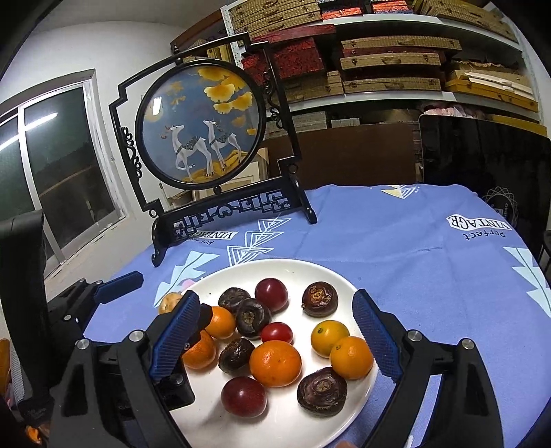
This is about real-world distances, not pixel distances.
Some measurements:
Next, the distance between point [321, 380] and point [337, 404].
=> Roughly 1.0 in
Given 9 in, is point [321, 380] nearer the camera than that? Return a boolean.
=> True
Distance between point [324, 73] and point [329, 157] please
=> Roughly 18.6 in
